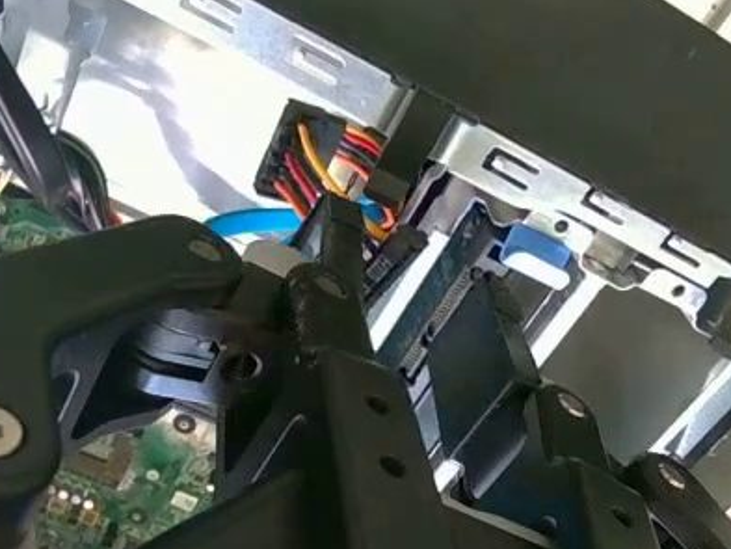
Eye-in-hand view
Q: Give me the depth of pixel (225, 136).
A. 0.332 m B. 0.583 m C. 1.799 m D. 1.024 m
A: A.
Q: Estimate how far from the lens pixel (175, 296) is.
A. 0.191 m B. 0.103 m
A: B.
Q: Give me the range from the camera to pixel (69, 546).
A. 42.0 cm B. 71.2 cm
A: A.
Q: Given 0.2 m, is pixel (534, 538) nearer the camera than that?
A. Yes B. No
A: A.
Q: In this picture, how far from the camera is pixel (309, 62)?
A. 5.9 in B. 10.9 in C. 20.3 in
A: A.
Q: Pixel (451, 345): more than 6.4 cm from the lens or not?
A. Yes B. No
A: A.
